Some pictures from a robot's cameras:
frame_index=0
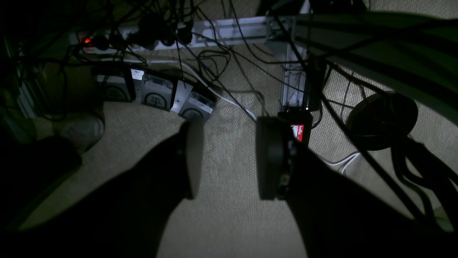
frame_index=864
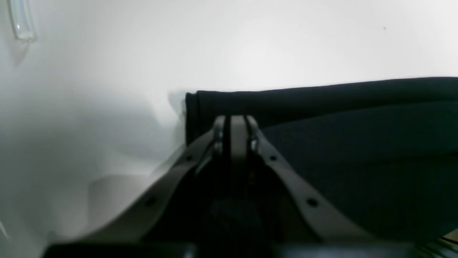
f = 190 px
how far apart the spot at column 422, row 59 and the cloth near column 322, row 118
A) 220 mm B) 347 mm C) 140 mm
C

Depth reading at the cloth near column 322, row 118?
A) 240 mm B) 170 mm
B

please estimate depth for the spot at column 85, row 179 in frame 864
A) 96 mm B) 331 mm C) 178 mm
C

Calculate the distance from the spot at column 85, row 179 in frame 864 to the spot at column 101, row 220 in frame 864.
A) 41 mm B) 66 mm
A

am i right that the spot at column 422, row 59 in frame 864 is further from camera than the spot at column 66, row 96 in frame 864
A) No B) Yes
B

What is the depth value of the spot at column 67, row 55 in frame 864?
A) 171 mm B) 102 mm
A

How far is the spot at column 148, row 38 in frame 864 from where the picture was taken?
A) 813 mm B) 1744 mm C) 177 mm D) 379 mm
C

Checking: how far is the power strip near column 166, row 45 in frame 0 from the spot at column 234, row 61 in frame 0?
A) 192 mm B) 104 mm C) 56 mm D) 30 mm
A

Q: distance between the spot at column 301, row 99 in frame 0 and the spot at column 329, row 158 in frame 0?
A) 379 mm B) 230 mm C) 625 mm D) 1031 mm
A

